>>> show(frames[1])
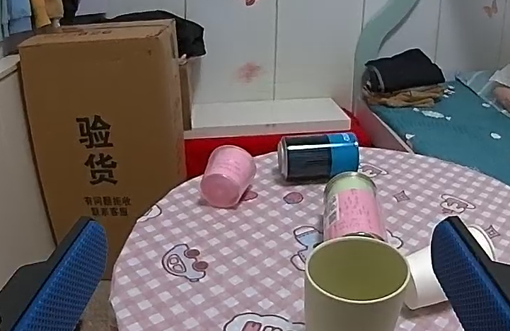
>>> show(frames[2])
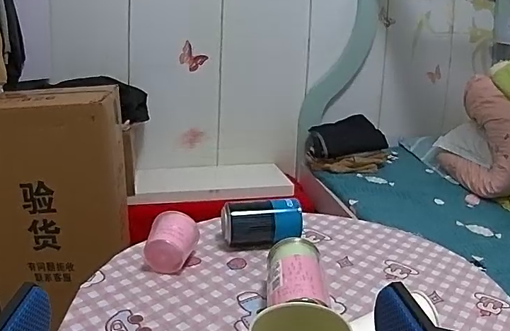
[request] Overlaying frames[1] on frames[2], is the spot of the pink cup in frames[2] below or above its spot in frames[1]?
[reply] Below.
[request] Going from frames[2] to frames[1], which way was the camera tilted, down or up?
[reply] Down.
